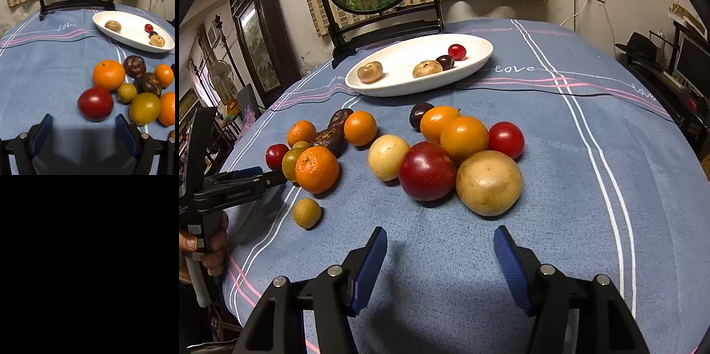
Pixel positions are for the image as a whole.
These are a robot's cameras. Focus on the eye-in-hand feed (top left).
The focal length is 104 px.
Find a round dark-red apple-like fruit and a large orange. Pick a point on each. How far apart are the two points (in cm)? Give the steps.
Round dark-red apple-like fruit: pixel (95, 103), depth ≈ 9.9 cm
Large orange: pixel (108, 75), depth ≈ 12.2 cm
Gap across the image ≈ 3.6 cm
Depth gap = 12.2 - 9.9 = 2.3 cm
Straight-line distance = √(gap across the image² + depth gap²) = √(3.6² + 2.3²) = 4.3 cm
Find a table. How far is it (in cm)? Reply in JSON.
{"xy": [25, 75], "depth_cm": 16.6}
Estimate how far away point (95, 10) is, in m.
0.41
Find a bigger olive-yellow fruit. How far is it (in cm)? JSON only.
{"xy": [144, 109], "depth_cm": 9.6}
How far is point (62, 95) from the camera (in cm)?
14.1
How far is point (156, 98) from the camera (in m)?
0.10
